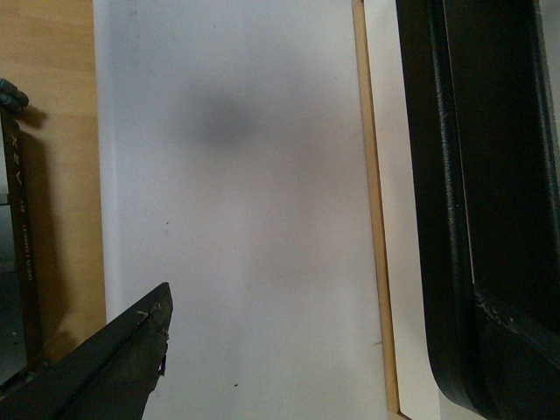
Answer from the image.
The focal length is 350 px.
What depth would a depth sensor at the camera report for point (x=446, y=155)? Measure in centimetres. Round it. 9 cm
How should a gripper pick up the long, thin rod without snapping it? Grip it gently near its middle and lift it without bending it.
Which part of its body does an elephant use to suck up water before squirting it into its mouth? An elephant uses its trunk to suck up water.
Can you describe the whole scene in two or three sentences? A camera looks down on a pale, whitish sheet or board with a long, thin tan rod lying along it. A large black object with a rounded edge fills much of the right side, and a dark item sits on a brownish surface at the left. Dark gripper fingers reach in from the lower corners.
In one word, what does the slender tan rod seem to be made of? Wood
